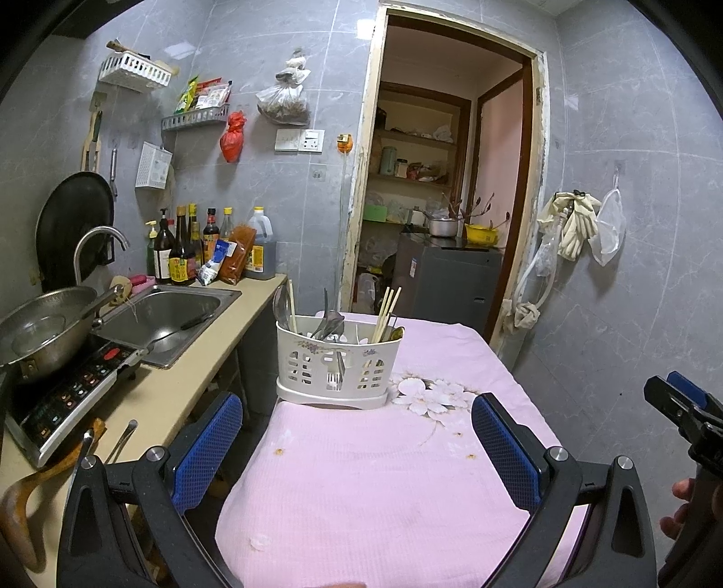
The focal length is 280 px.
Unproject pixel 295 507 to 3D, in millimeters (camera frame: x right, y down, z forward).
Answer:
(-71, 219, 257)

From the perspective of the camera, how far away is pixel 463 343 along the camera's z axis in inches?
27.17

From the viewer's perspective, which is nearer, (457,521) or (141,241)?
(457,521)

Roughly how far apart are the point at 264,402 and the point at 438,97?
8.208 feet

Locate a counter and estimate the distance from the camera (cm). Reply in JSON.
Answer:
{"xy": [181, 385], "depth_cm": 40.3}

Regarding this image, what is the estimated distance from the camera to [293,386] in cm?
42.3

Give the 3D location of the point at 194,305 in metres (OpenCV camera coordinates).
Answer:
(-0.522, -0.029, 0.782)

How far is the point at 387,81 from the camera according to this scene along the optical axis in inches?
64.39

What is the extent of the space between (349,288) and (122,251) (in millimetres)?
867

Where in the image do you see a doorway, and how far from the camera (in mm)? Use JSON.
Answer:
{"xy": [448, 190], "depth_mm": 2073}

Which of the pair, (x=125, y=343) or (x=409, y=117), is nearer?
(x=125, y=343)

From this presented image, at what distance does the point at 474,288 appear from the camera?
1465 mm

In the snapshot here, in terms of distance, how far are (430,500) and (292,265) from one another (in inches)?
35.91

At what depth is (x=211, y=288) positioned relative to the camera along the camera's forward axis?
822 millimetres

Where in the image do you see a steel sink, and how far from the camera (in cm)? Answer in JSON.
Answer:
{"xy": [167, 317], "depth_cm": 78.1}

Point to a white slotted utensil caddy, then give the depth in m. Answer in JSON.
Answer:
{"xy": [337, 364], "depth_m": 0.397}

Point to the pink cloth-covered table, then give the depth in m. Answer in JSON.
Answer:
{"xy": [375, 480], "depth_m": 0.309}

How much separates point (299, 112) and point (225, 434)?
97.2 centimetres

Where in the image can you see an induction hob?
(68, 394)

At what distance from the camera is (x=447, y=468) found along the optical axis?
0.330m

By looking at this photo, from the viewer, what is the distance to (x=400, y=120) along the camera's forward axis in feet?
6.203

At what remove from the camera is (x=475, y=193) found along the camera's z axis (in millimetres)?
1842
